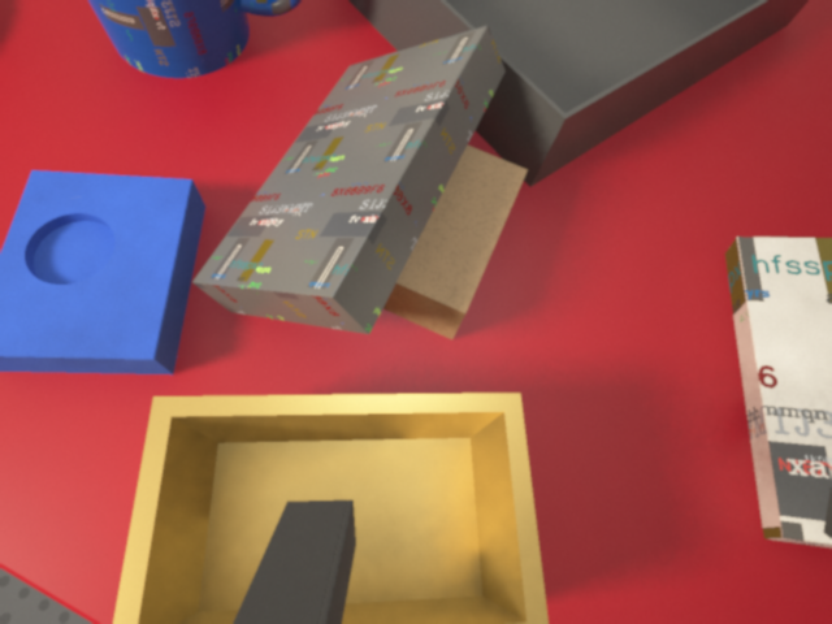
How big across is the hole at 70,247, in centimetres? 3.7
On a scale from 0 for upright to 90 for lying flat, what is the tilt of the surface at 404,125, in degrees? 54
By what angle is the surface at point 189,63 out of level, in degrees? 87
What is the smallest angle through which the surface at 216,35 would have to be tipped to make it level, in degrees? 87
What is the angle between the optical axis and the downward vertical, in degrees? 24
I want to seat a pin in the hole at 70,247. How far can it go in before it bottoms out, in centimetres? 0.6
